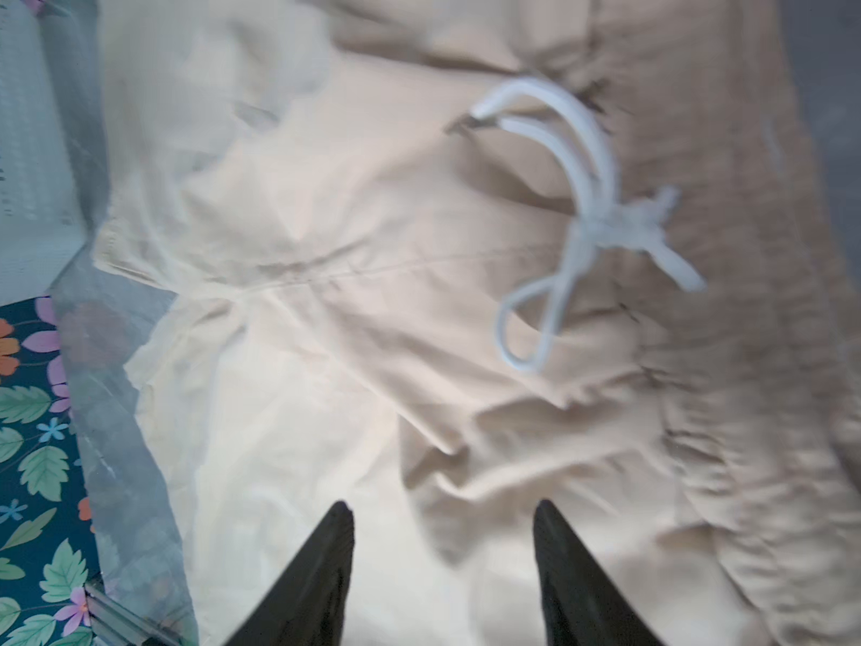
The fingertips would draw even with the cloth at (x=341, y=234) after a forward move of 0.148 m.
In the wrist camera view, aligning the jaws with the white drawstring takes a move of 0.075 m to the right and 0.051 m up.
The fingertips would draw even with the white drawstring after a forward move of 0.080 m.
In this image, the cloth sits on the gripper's left.
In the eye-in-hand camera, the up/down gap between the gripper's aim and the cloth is 0.030 m up.
